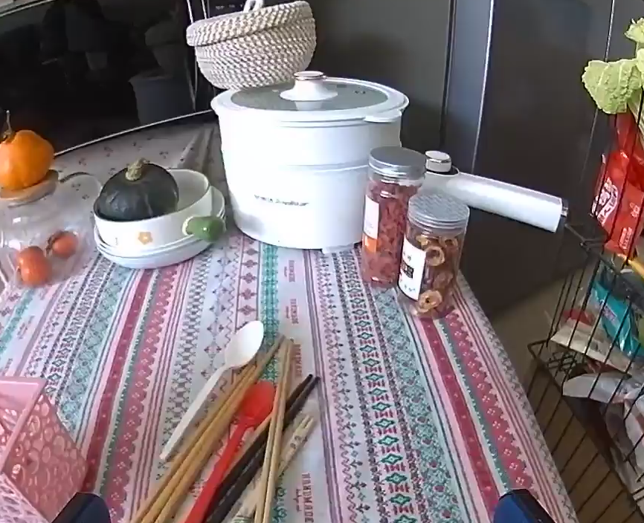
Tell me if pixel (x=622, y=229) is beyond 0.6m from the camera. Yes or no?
No
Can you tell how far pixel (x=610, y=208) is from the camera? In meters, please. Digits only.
0.41
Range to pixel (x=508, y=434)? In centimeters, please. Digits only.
33
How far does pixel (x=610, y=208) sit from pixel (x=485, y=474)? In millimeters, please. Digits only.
302
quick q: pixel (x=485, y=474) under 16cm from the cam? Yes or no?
No
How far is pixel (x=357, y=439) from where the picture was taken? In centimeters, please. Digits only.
33
